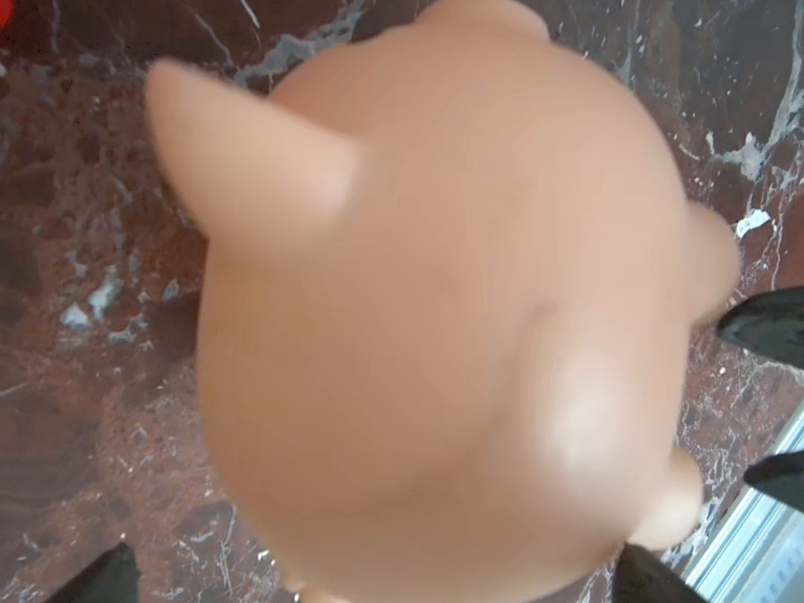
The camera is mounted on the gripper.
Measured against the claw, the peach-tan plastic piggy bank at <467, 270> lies right.
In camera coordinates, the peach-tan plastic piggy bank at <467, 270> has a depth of 6.6 centimetres.
